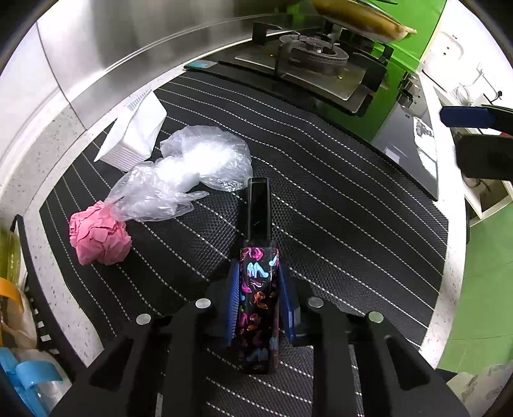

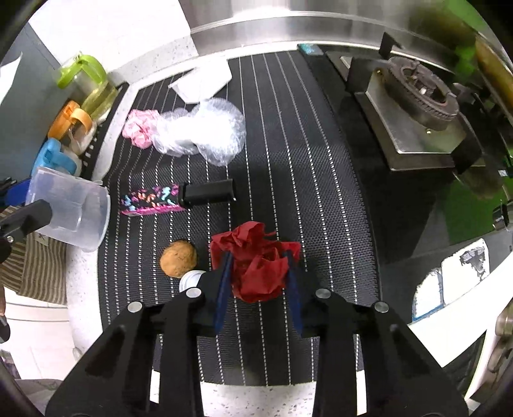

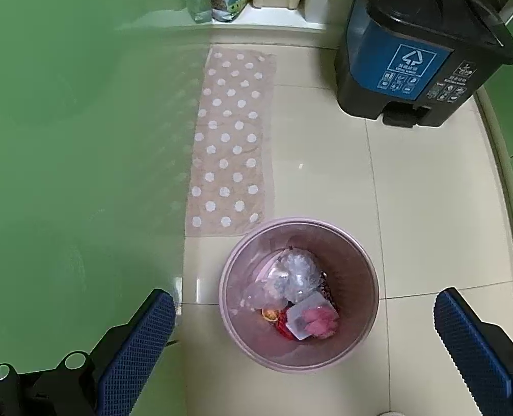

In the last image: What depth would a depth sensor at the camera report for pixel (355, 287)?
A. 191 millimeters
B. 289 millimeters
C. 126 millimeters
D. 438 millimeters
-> D
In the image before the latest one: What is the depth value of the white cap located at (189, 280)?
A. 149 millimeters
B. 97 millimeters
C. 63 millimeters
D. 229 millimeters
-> A
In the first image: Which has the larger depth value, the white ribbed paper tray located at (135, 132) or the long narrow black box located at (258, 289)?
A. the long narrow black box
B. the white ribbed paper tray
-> B
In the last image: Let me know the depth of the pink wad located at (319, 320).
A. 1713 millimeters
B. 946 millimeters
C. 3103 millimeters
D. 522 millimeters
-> D
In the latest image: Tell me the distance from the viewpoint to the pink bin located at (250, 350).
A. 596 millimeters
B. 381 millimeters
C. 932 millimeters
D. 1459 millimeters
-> B
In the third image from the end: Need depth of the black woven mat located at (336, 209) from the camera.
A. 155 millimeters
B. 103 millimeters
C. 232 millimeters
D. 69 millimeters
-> A
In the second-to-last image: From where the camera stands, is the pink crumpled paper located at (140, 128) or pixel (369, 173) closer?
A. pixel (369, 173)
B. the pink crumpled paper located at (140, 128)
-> A
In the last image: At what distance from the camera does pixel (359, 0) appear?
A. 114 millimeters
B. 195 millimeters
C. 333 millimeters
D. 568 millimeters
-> D
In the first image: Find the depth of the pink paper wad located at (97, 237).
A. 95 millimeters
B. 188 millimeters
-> A
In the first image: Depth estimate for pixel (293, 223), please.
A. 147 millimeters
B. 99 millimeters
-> A
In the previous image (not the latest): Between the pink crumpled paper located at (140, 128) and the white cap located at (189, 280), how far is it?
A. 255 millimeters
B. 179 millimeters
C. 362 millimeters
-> B
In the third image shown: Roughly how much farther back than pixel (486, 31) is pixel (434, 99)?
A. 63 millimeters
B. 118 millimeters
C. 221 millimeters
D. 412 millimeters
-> C
